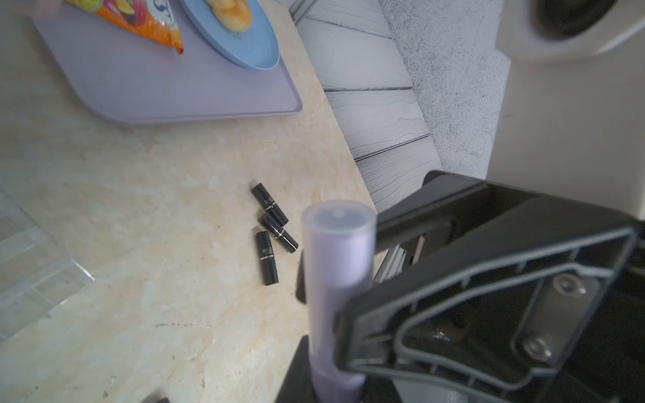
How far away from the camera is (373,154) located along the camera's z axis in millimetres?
710

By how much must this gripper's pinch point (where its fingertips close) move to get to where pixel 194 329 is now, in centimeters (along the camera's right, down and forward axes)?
(-15.0, 6.9, 15.3)

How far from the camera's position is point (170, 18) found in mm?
291

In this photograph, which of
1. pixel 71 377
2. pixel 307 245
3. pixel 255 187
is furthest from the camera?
pixel 255 187

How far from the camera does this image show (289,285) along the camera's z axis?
0.369 m

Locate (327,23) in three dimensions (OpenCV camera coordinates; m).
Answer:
(-0.009, -0.491, 0.623)

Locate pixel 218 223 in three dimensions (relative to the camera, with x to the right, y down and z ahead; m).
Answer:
(-0.150, 0.013, 0.302)

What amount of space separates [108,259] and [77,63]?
0.188 m

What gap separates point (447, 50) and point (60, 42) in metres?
0.684

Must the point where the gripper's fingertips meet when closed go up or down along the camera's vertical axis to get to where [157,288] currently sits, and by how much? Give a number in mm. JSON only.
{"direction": "down", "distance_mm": 22}

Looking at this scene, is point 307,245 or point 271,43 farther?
point 271,43

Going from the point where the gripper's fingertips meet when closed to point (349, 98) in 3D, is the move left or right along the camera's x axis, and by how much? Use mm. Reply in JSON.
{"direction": "right", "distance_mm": 58}

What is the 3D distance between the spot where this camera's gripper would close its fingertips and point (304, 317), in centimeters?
30.2

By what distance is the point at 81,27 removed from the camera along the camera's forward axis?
238mm

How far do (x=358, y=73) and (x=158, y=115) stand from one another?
53.8 cm

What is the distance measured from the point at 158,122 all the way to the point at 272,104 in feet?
0.735

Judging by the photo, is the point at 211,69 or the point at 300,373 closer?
the point at 300,373

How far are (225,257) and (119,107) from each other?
0.193 m

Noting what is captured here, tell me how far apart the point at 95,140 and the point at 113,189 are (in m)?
0.049

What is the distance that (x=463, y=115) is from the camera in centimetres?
59.4

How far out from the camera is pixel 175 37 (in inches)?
11.58

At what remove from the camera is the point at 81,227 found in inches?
8.03

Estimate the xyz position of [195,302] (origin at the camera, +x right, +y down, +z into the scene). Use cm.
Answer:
(-15.4, 9.5, 25.7)

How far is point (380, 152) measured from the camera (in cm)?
70.3

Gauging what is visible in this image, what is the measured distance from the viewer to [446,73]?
576 mm

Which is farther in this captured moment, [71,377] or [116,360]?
[116,360]

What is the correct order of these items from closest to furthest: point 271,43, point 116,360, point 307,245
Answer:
point 307,245 → point 116,360 → point 271,43
